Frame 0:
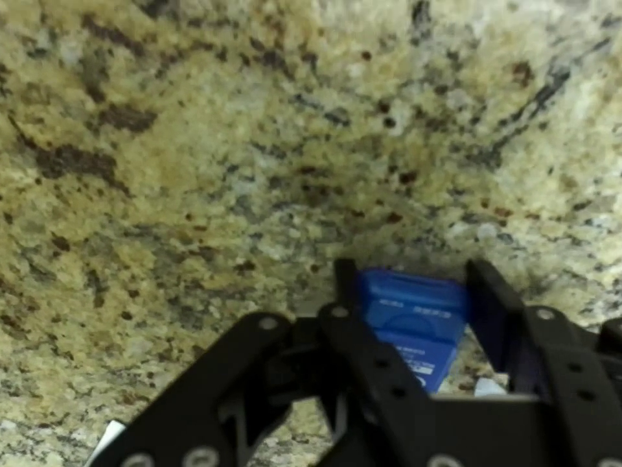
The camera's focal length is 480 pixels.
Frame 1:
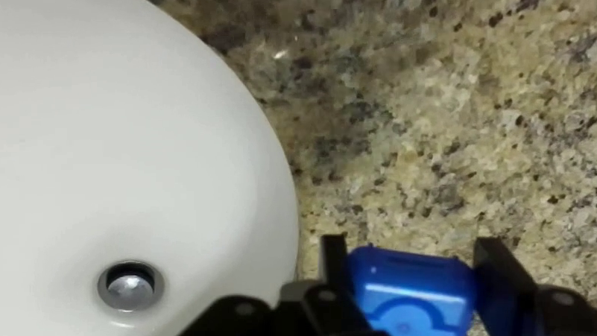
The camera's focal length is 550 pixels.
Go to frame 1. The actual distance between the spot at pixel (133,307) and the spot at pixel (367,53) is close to 17.6 cm.
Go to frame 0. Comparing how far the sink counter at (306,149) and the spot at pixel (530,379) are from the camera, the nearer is the spot at pixel (530,379).
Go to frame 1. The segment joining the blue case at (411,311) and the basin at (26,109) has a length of 17.7 cm.
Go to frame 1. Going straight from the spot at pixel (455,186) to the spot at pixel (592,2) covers 10.5 cm.
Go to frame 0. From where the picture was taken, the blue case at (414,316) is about 15.3 cm away.
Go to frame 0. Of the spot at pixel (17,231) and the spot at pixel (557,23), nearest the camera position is the spot at pixel (557,23).
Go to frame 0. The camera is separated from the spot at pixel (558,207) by 15.2 cm.
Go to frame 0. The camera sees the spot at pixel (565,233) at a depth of 15.6 cm.
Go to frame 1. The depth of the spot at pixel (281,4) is 23.0 cm.
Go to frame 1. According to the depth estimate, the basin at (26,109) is 23.3 cm from the camera.
